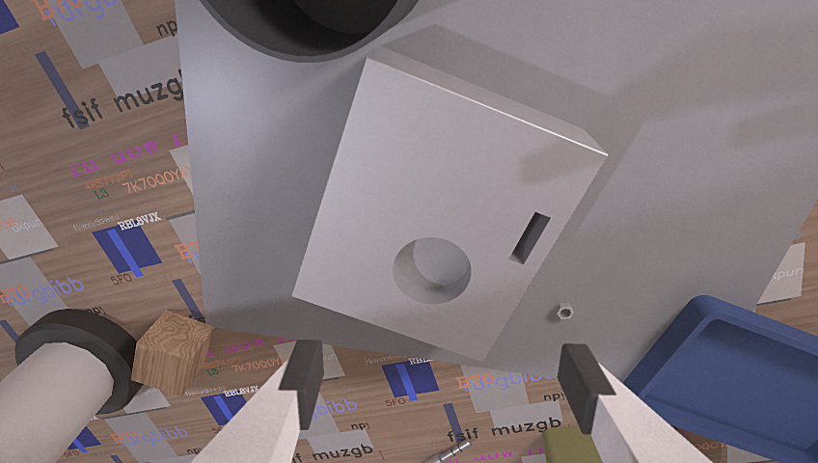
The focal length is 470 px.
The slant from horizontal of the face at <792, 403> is 0°.
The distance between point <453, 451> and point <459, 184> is 9.7 inches.
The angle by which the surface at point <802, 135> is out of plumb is 90°.
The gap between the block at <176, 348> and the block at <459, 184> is 4.0 inches.
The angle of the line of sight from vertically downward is 27°.
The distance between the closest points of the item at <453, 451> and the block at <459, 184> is 4.7 inches.
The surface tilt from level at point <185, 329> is 90°.
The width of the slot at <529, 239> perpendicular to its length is 0.3 inches.
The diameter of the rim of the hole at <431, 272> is 1.7 inches.
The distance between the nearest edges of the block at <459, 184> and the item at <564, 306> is 1.8 inches.
